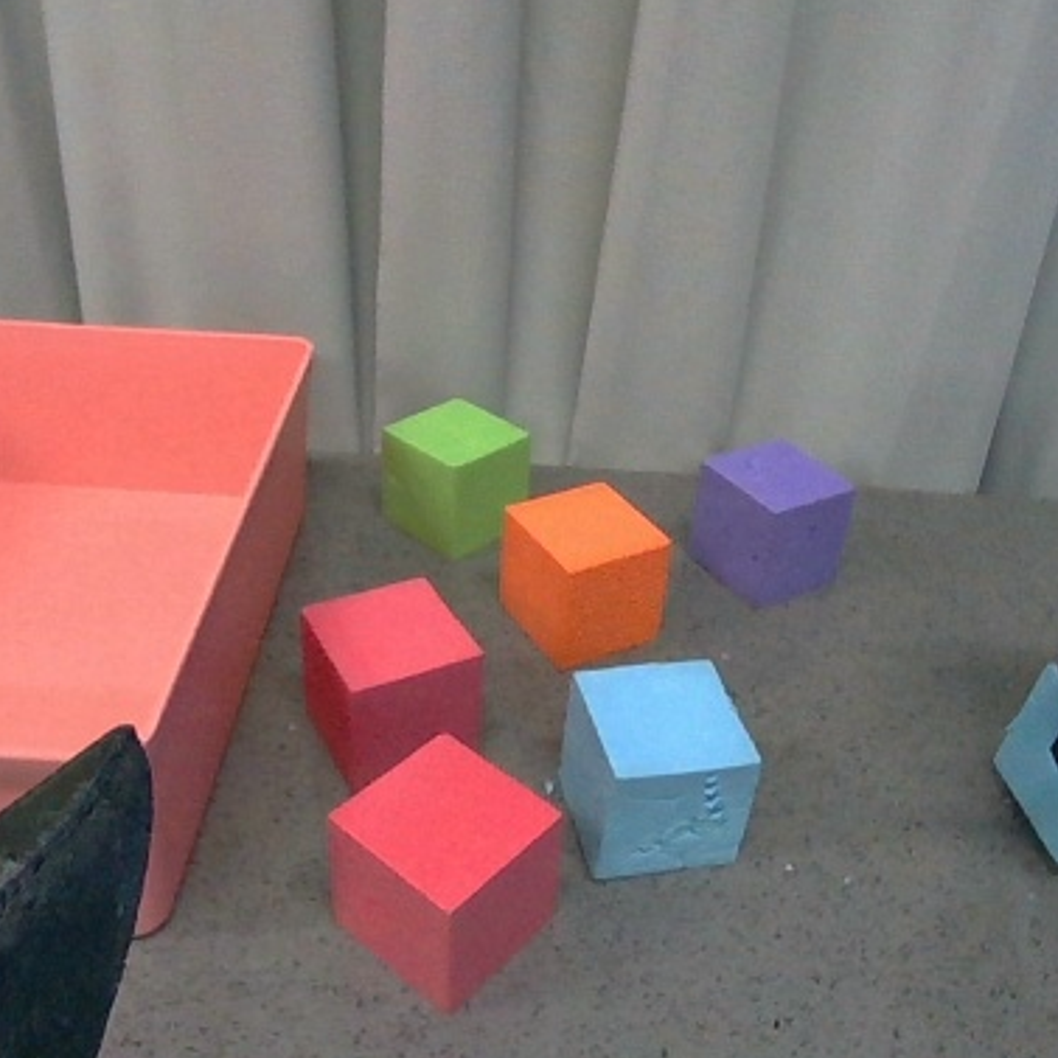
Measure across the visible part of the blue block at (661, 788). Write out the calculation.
Physical span ≈ 8.0 cm
Opposite edges: (648, 666), (670, 867)
Apparent span = sqrt((670 - 648)^2 + (867 - 666)^2) = 202 px
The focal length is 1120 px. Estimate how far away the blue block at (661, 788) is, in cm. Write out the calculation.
Distance = focal length * physical span / apparent span = 1120 * 8.0 / 202 = 44.4 cm
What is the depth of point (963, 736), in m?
0.528
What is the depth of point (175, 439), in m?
0.641
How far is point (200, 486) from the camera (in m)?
0.658
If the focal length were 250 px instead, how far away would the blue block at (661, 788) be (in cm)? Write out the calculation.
Distance = focal length * physical span / apparent span = 250 * 8.0 / 202 = 9.9 cm
